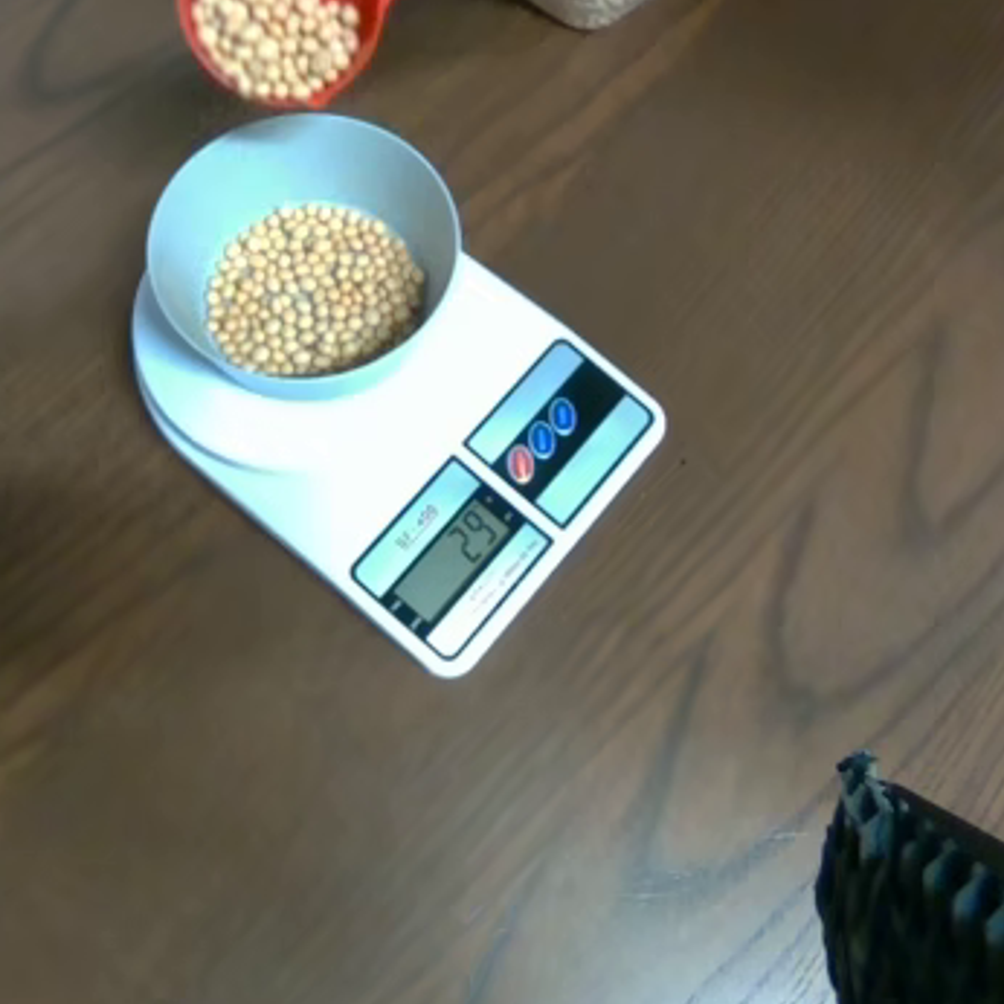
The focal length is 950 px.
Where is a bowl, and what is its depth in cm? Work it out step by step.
Position in the image: (297, 161)
Edges: (202, 356), (411, 146)
Size in the image = √((411 - 202)² + (356 - 146)²) = 296 px
True size ≈ 11.9 cm
Distance from the camera = focal length · true size / size in the image = 950 · 11.9 / 296 = 38.2 cm
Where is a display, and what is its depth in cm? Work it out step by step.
Position in the image: (471, 541)
Edges: (411, 608), (492, 514)
Size in the image = √((492 - 411)² + (608 - 514)²) = 124 px
True size ≈ 5.2 cm
Distance from the camera = focal length · true size / size in the image = 950 · 5.2 / 124 = 39.8 cm
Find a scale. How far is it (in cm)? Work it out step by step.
Position in the image: (430, 483)
Edges: (264, 526), (483, 267)
Size in the image = √((483 - 264)² + (526 - 267)²) = 339 px
True size ≈ 15.4 cm
Distance from the camera = focal length · true size / size in the image = 950 · 15.4 / 339 = 43.2 cm
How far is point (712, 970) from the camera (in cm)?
35.4
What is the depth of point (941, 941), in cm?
7.8
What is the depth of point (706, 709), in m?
0.386
